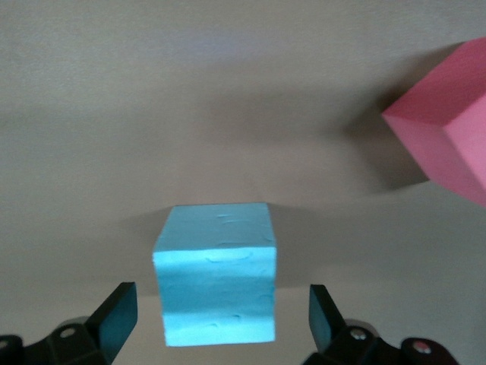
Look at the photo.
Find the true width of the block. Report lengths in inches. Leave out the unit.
2.4
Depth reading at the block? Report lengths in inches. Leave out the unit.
5.8
